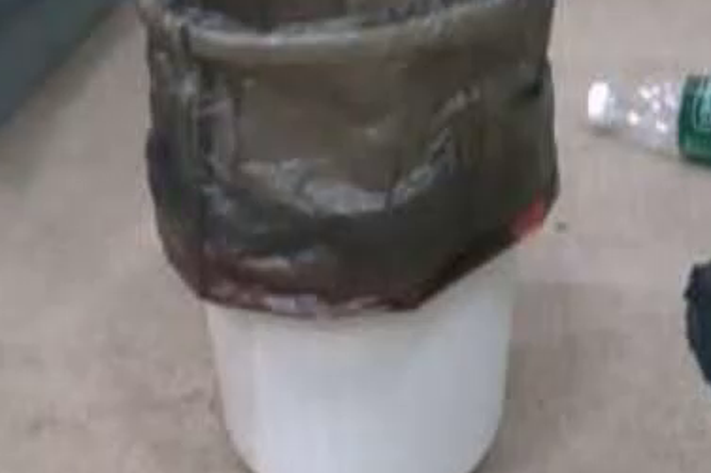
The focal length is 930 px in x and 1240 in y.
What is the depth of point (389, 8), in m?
0.683
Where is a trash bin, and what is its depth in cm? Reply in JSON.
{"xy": [349, 157], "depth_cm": 48.7}
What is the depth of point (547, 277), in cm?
74.2
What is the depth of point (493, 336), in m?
0.569
